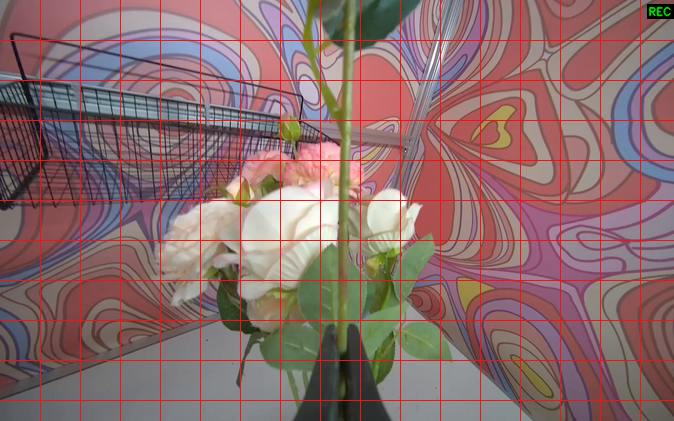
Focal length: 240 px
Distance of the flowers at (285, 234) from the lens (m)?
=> 0.129 m
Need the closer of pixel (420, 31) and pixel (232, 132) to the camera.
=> pixel (232, 132)
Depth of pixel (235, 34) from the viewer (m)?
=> 0.418 m
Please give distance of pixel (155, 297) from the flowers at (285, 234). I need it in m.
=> 0.551 m
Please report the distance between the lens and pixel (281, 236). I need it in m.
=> 0.128 m
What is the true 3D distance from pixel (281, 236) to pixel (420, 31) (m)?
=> 0.727 m
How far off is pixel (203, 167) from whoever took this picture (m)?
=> 0.467 m
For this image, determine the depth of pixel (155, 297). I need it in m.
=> 0.505 m
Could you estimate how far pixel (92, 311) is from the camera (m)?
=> 0.445 m
